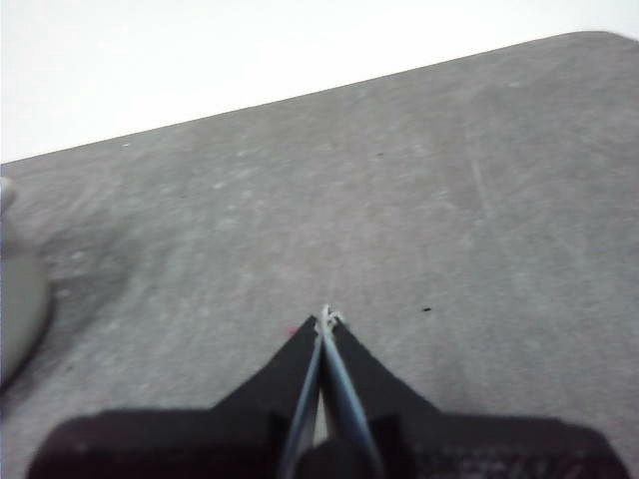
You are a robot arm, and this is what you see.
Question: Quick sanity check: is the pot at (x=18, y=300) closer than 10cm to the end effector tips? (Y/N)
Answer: N

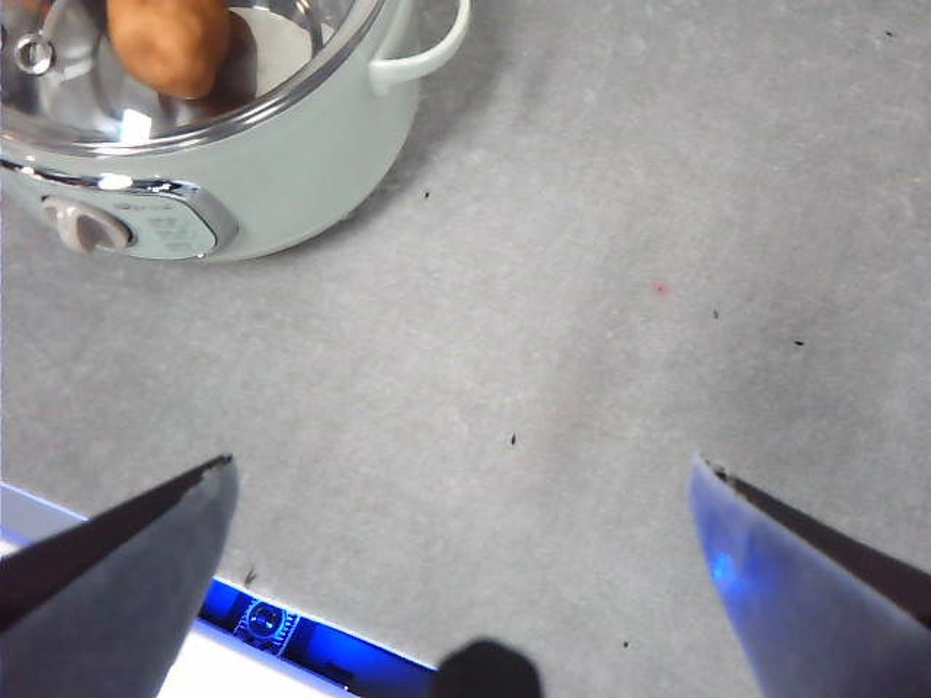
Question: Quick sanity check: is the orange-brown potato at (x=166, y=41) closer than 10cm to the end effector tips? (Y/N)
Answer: N

